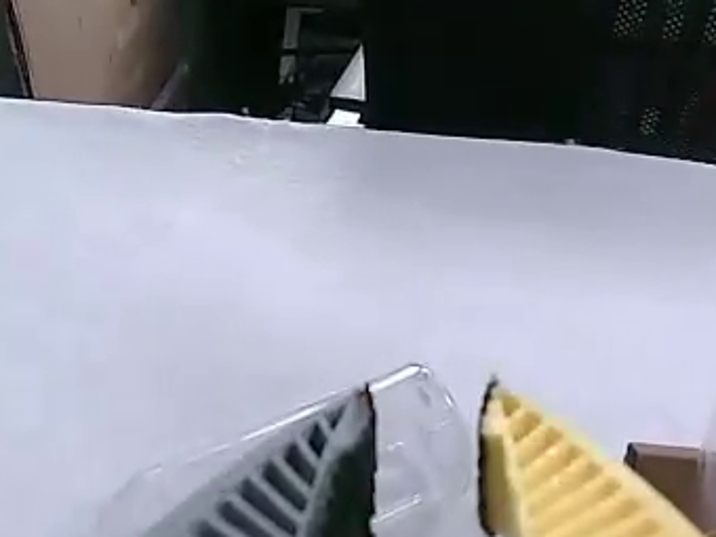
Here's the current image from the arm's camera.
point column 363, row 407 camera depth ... 131 mm.
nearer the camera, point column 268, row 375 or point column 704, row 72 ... Point column 268, row 375.
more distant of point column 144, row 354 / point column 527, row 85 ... Point column 527, row 85.
